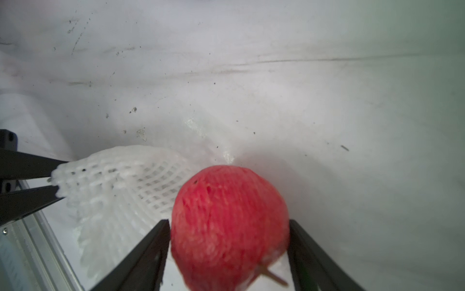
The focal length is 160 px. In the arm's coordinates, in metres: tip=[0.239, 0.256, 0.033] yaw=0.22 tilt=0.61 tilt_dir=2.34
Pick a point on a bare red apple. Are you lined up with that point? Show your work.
Bare red apple: at (226, 206)
Spot straight below the gripper: (228, 232)
Error right in the image ~ 0.007 m
Error up in the image ~ 0.023 m
Image right, in the arm's axes = (cos(yaw), sin(yaw)) = (cos(0.22), sin(0.22)) = (0.976, 0.218)
Image up, in the arm's axes = (-sin(yaw), cos(yaw)) = (-0.218, 0.976)
Move = error right * image right + error up * image up = 0.007 * (0.976, 0.218) + 0.023 * (-0.218, 0.976) = (0.002, 0.024) m
Goal = tip + move = (0.239, 0.256) + (0.002, 0.024) = (0.241, 0.280) m
Distance to move = sqrt(0.002**2 + 0.024**2) = 0.024 m
Lined up (within 0.02 m)? 0.024 >= 0.02, so no
